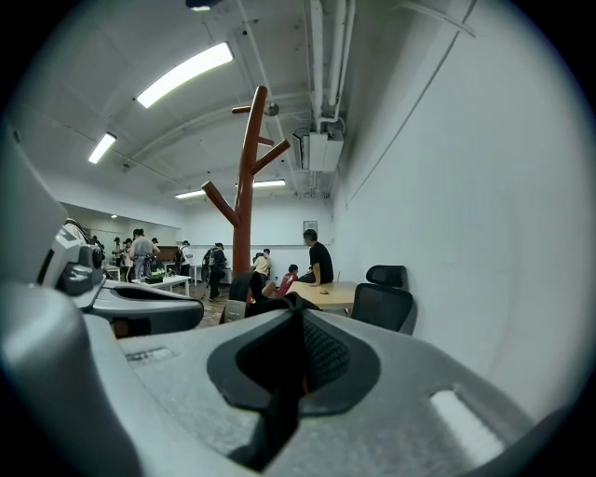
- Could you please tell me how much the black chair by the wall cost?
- Sorry, I can't tell its price from a photo.
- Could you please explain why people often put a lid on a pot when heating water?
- A lid keeps the heat in, so the water comes to a boil faster.
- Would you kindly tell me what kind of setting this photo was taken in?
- An indoor workspace or lab-like room
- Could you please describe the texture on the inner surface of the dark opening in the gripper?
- A dark, textured grid-like pattern
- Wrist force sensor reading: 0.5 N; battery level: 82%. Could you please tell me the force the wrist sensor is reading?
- The wrist force sensor is reading 0.5 N.
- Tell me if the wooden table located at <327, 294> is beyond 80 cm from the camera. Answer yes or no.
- yes
